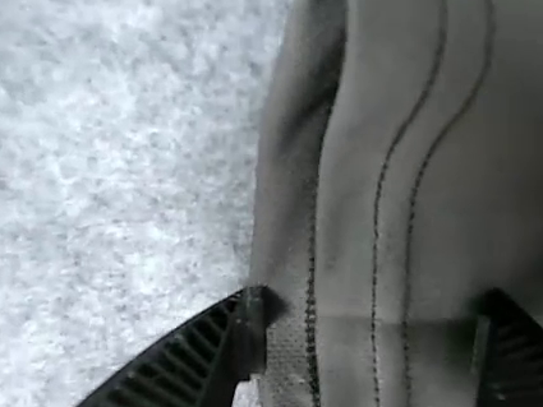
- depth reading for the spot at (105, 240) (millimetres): 115
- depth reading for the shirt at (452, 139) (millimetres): 102
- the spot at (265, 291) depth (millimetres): 115
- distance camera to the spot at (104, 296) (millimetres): 120
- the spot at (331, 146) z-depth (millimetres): 101
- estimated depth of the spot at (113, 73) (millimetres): 102
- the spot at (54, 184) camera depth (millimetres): 110
